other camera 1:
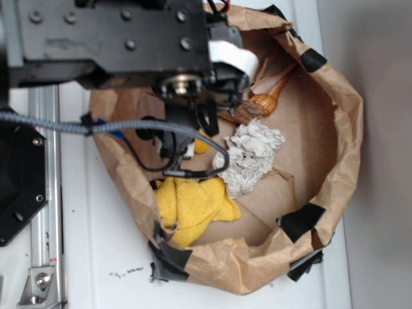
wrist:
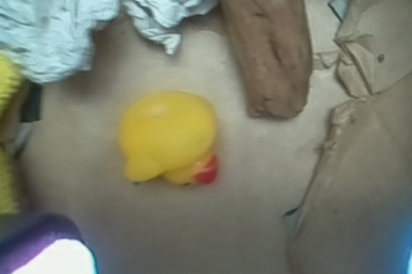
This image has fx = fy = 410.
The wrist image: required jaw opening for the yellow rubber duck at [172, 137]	3.1 cm
